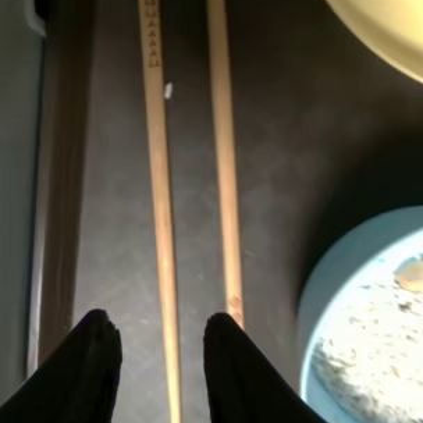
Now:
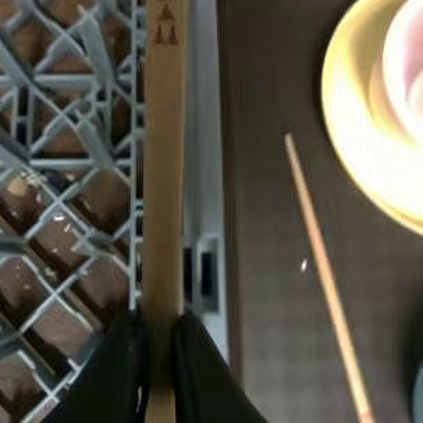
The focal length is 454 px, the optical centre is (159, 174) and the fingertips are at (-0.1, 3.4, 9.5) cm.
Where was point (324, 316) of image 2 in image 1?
[208, 166]
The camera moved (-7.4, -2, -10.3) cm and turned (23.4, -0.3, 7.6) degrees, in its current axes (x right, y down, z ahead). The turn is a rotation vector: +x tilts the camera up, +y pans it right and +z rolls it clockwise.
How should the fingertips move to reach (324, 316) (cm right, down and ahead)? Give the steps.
In image 1: (208, 166)
Lens distortion: small
Corrected for the turn = (208, 166) rotated by (-23.4, 0.3, -7.6) degrees = (226, 353)
Parallax in x = 226 - 324 = -98 px
Pixels from centre = 226 - 159 = 67 px
Depth = (focal length * move right - pixels from centre * move ahead) / parallax = (454 * (-7.4) - 67 * (-10.3)) / (-98) = (-3359.6 - (-690.1)) / (-98) = -2669.5 / (-98) = 27.2 cm
Right of the camera = (x - centre x) * depth / focal length = (324 - 159) * 27.2 / 454 = 9.9 cm
Down from the camera = (y - centre y) * depth / focal length = (316 - 174) * 27.2 / 454 = 8.5 cm
From the fingertips = (right, down, depth) - fingertips = (9.9, 8.5, 27.2) - (-0.1, 3.4, 9.5) = (10.0, 5.1, 17.7) cm
Between the fingers? no
